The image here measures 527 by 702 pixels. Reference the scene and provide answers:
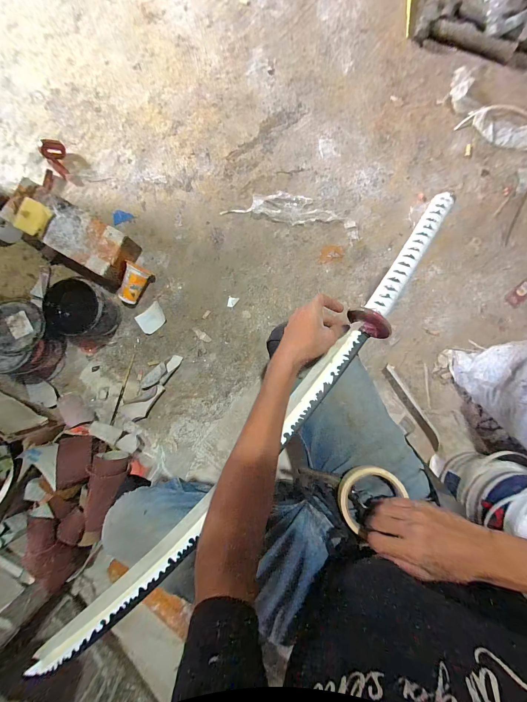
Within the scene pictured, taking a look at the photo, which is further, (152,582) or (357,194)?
(357,194)

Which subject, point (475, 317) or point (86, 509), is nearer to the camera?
point (86, 509)

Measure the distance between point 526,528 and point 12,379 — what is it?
1135 millimetres

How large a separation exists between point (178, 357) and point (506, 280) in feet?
3.034

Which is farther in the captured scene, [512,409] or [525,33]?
[525,33]

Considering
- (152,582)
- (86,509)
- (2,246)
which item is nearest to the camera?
(152,582)

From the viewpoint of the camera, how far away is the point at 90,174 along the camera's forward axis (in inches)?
30.23

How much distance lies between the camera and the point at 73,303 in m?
0.717

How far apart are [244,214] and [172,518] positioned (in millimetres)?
719

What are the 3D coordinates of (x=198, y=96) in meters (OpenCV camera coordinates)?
(-0.186, -0.726, 0.778)

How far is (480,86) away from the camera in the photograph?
2.518ft

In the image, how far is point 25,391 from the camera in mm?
710

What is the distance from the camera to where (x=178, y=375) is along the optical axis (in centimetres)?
72.4

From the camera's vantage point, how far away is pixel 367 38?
30.77 inches

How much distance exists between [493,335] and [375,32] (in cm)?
92.6

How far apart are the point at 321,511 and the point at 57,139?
111.8cm

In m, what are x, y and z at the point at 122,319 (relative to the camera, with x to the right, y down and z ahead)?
(-0.376, -0.084, 0.729)

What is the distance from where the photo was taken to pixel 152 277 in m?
0.731

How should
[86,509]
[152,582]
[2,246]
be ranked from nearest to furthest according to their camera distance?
1. [152,582]
2. [86,509]
3. [2,246]

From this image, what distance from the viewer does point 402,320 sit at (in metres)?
0.735

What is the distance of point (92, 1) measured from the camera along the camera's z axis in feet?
2.658

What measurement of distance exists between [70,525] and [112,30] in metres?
1.332

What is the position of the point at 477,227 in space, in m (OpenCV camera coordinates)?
(0.593, -0.343, 0.756)
